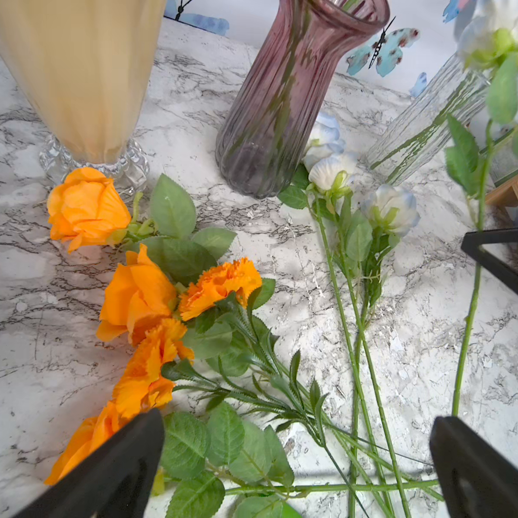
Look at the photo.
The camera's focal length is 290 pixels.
Operator: Tell me the along-axis distance from the gripper's tips to the orange marigold seen at (232, 277).
[A] 9.5 cm
[B] 6.2 cm
[C] 14.7 cm
Robot: [C]
Operator: Tell me the along-axis distance from the gripper's tips to the purple vase seen at (316, 31).
[A] 9.6 cm
[B] 2.2 cm
[C] 20.0 cm
[D] 4.6 cm
Robot: [C]
Operator: Tell me the along-axis distance from the gripper's tips to the creamy yellow vase seen at (77, 49).
[A] 7.1 cm
[B] 25.0 cm
[C] 13.3 cm
Robot: [C]
Operator: in the cam frame, jaws up or down toward the purple vase seen at (316, 31)
[A] down
[B] up
Robot: [B]
